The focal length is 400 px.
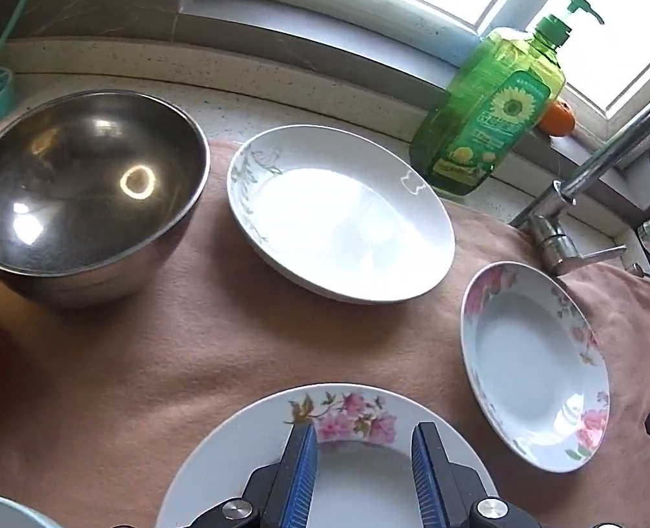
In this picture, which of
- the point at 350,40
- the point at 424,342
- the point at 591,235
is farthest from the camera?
the point at 591,235

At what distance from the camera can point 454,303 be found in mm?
307

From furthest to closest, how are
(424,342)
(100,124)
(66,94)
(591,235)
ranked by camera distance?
(591,235) > (66,94) > (424,342) > (100,124)

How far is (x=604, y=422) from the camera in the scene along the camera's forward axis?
25.5cm

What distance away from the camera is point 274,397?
0.625 ft

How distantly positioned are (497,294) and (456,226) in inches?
3.59

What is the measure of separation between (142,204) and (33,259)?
0.072 m

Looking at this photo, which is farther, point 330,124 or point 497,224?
point 330,124

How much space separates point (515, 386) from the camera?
0.910 feet

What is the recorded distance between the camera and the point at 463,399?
25.7 cm

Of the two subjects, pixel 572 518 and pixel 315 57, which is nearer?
pixel 572 518

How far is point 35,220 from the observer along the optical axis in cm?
18.7

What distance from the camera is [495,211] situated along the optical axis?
0.482 m

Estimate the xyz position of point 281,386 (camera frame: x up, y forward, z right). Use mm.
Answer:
(-70, 222, -26)

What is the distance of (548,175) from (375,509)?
528mm

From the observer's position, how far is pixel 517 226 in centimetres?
42.1

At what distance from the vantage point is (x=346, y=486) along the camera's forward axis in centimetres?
19.3

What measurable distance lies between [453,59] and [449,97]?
17.1cm

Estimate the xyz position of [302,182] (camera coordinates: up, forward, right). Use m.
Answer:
(0.067, 0.323, -0.019)

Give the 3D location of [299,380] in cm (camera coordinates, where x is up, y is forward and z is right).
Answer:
(-6.8, 22.6, -1.5)

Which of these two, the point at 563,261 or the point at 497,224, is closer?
the point at 563,261

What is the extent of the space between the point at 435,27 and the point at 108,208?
19.01 inches

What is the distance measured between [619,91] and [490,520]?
2.739ft
